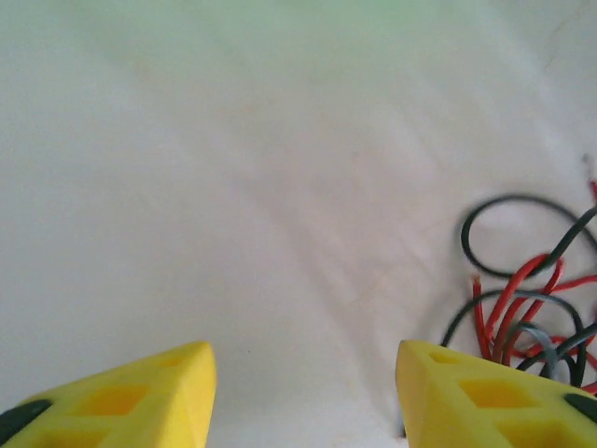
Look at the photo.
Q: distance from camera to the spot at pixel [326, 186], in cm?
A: The camera is 15 cm from the spot at pixel [326, 186].
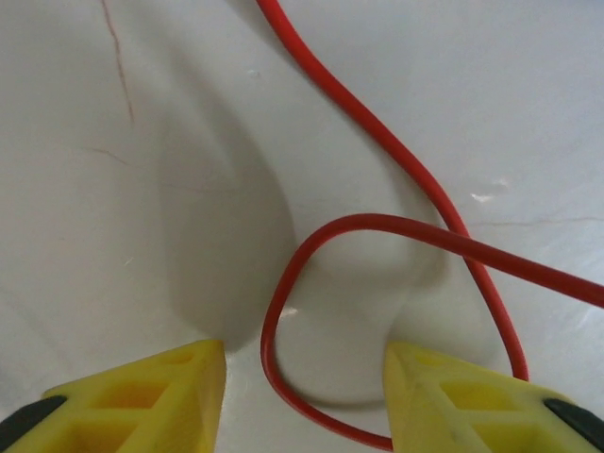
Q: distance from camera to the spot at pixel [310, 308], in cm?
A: The camera is 9 cm from the spot at pixel [310, 308].
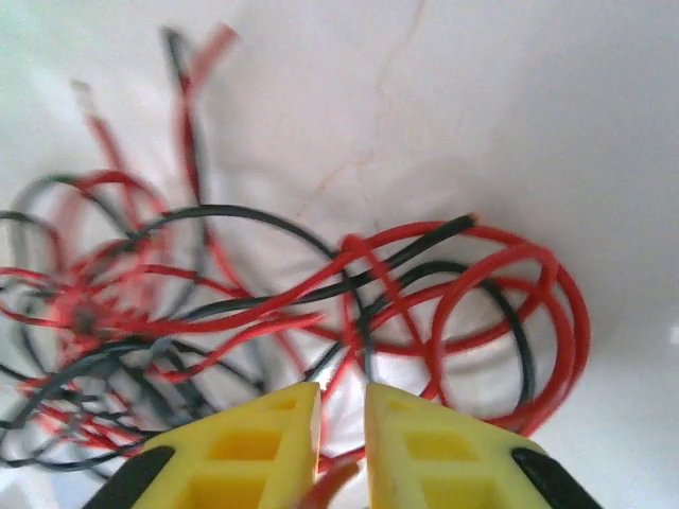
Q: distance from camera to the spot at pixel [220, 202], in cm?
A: The camera is 14 cm from the spot at pixel [220, 202].
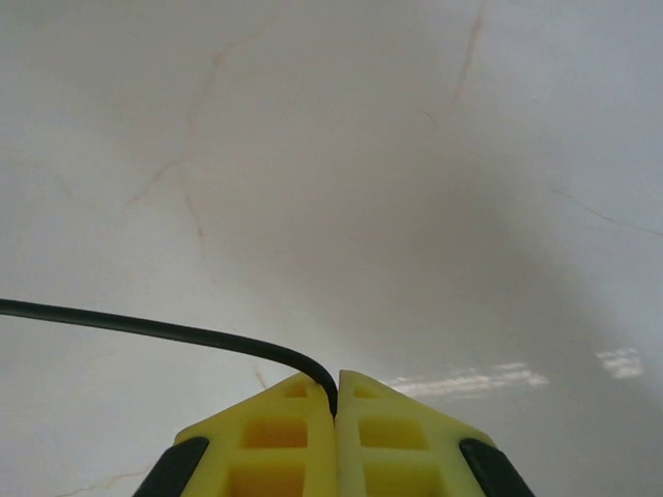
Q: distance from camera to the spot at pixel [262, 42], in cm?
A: The camera is 17 cm from the spot at pixel [262, 42].
